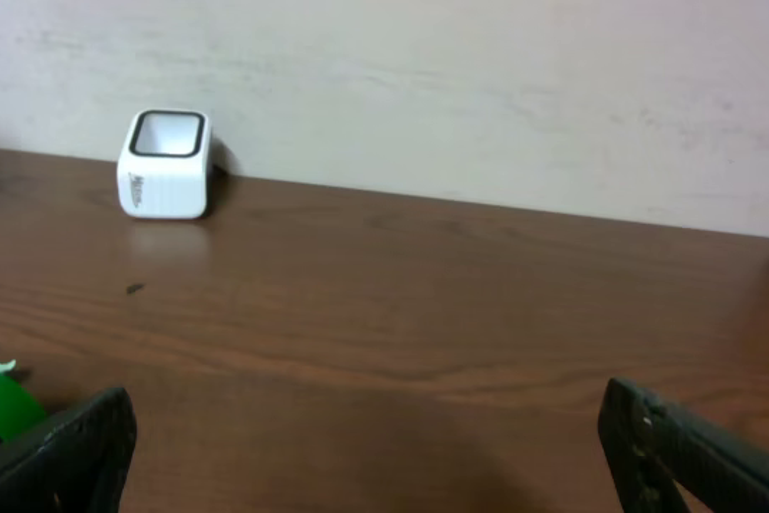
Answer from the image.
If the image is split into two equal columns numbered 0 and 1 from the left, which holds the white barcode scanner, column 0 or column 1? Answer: column 0
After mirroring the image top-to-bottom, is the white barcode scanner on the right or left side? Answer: left
